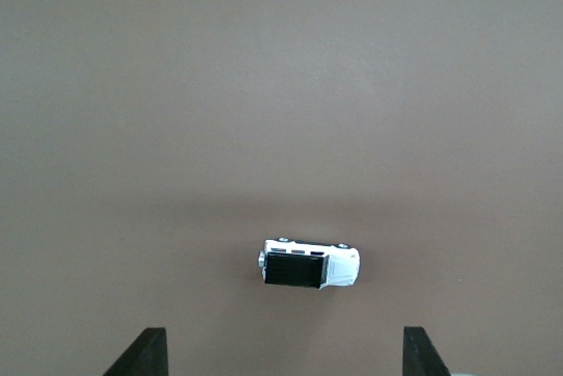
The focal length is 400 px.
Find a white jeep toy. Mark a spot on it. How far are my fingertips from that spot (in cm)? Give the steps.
Where the fingertips would meet: at (286, 335), depth ≈ 16.4 cm
White jeep toy: at (290, 262), depth ≈ 49.8 cm
Forward = object depth − fingertip depth = 49.8 − 16.4 = 33.4 cm
Right of the fingertips ≈ -1.5 cm
Down from the fingertips ≈ 3.5 cm
Total distance = √(forward² + right² + down²) = √(33.4² + (-1.5)² + 3.5²) = 33.6 cm
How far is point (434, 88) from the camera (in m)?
0.519
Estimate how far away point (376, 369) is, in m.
0.572
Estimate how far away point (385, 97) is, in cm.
51.9
